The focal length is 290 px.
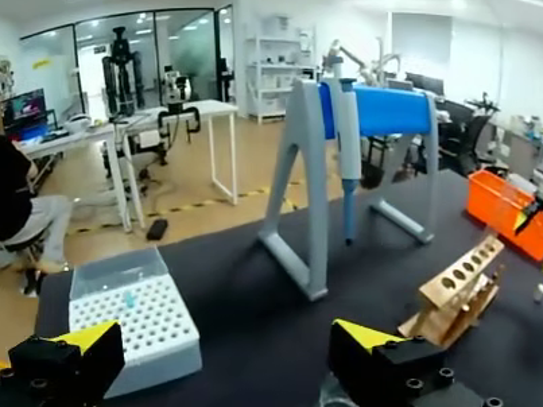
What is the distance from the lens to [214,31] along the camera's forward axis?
505.9cm

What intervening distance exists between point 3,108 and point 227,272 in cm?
202.1

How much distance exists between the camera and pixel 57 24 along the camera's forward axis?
337.0 cm

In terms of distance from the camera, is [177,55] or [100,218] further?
[177,55]

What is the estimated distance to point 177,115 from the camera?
1591 mm

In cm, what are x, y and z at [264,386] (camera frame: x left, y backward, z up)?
(0.0, -26.0, -19.2)

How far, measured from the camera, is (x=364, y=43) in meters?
5.10

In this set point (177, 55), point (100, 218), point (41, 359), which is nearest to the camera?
point (41, 359)

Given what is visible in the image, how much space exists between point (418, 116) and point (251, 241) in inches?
14.24

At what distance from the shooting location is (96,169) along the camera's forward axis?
2.81 metres

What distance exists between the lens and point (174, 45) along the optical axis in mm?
4800

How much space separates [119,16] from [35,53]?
1754mm

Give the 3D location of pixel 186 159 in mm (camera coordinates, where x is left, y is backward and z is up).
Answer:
(916, -3012, 487)

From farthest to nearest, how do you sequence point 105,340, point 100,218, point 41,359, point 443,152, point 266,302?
point 100,218 > point 443,152 > point 266,302 > point 105,340 > point 41,359

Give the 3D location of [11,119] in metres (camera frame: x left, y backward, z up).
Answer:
(1.690, -1.258, 0.616)

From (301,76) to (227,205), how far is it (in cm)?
352.0

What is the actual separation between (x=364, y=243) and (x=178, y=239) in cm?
147.3

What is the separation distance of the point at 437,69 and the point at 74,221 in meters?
6.22

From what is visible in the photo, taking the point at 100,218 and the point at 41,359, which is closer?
the point at 41,359

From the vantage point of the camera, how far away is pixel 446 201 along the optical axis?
670mm

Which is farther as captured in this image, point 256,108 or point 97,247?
point 256,108

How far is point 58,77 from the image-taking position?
152.37 inches

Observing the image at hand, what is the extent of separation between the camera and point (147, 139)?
2832 millimetres
